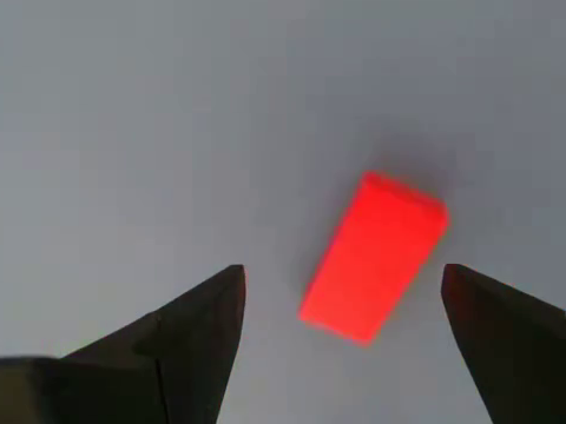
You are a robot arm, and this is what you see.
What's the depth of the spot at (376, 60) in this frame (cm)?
11.6 cm

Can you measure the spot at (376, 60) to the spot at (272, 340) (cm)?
12.6 cm

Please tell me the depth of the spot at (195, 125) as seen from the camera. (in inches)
5.5 in

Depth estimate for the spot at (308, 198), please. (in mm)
141 mm

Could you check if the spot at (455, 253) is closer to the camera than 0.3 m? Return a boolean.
true

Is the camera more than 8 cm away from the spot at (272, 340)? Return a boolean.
true

